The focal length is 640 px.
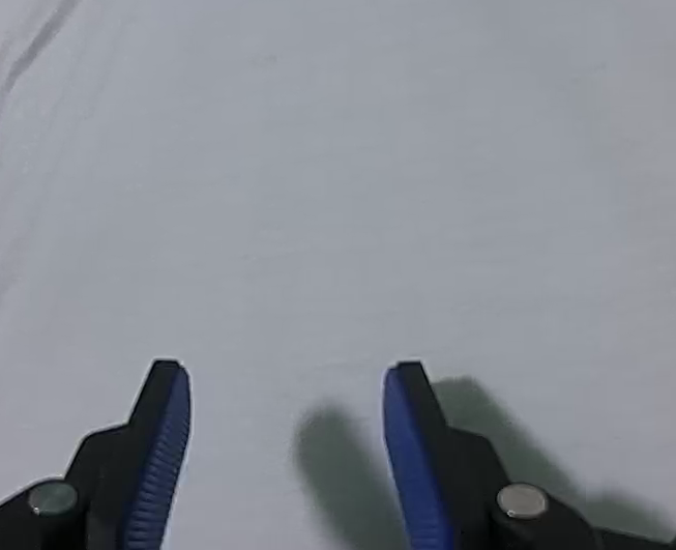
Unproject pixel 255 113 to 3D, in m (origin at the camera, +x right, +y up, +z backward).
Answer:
(-0.025, 0.048, -0.187)

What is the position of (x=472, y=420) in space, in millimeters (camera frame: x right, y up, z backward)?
(25, -27, -117)

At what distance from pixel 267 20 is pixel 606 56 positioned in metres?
0.118

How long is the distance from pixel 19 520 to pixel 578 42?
0.455 feet

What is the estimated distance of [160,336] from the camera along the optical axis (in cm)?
17.6

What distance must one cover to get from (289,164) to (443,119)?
0.150 ft

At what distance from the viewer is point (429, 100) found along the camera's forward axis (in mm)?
149

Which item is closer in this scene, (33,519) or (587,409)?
(33,519)

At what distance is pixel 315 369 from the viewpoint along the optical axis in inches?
5.60

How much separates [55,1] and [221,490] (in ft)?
0.984

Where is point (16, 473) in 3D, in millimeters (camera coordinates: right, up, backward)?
(-111, -72, -197)

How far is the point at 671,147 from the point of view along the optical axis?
110 millimetres

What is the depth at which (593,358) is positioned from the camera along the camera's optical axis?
107 millimetres

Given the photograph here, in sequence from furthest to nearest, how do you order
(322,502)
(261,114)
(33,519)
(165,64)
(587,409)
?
(165,64)
(261,114)
(322,502)
(587,409)
(33,519)

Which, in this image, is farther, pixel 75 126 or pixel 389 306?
pixel 75 126

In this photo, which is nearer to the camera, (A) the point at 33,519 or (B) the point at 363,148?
(A) the point at 33,519

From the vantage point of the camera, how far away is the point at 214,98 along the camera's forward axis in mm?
201

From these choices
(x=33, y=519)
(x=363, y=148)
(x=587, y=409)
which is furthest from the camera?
(x=363, y=148)

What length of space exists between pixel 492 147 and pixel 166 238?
0.341ft

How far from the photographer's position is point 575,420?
10.6 centimetres

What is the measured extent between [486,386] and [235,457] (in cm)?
6.3

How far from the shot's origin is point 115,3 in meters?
0.272

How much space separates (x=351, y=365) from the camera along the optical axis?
0.137 metres
